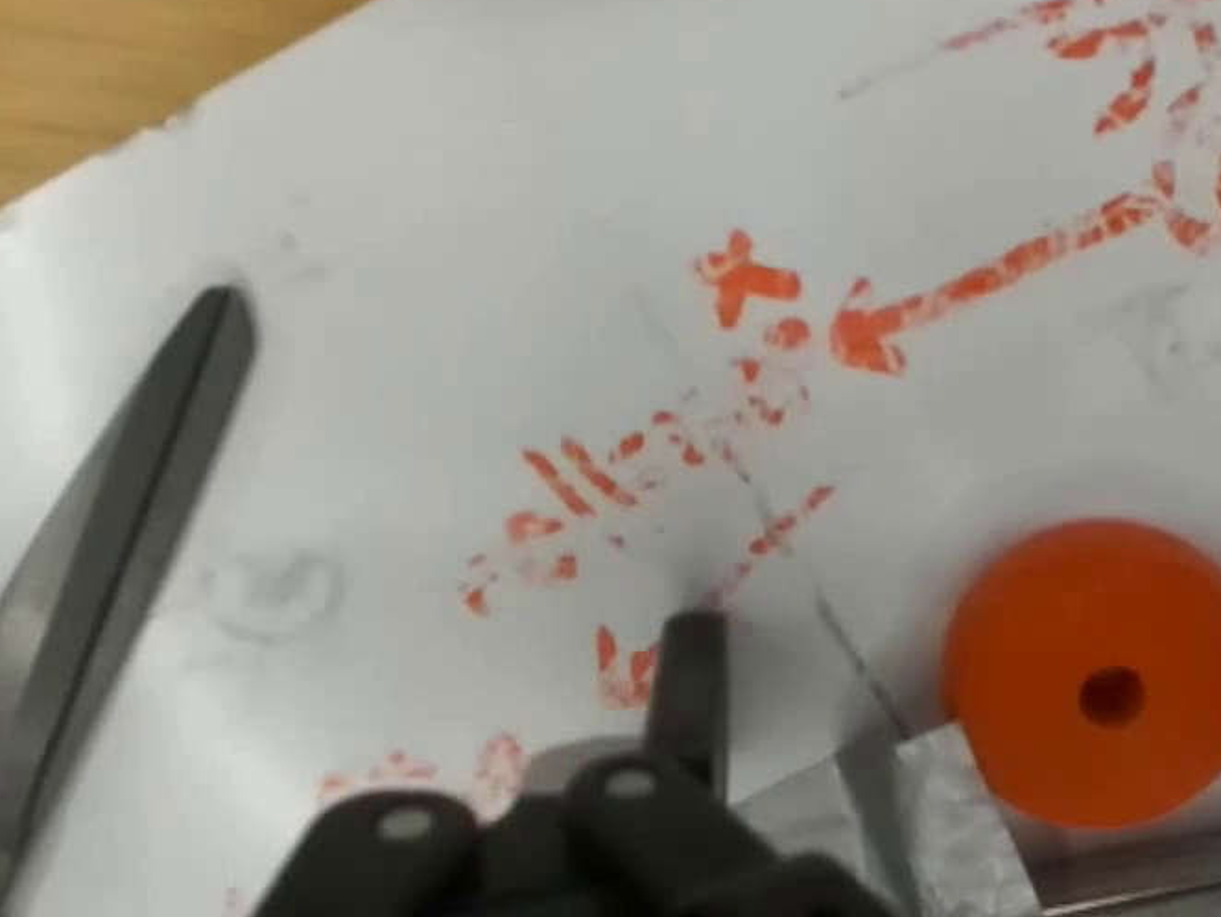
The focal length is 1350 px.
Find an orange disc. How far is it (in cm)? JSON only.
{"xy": [1100, 657], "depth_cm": 15.4}
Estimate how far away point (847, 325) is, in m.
0.15
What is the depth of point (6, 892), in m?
0.17
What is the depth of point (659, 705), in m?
0.14
